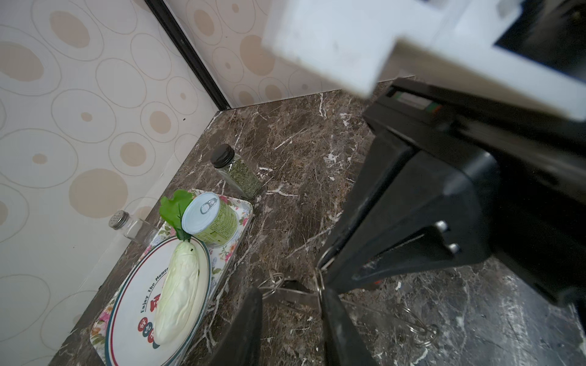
The arm's lateral step to align the jaws with the floral tray at (220, 254) is 123 millimeters to the left.
You point straight at the plate at (133, 347) after moving 239 millimeters to the left and 260 millimeters down.
Measured from the fingertips, the white cabbage at (178, 295) is 274 millimeters away.
The straight-line distance between the gripper tips and the spice jar at (235, 170) is 292 millimeters.
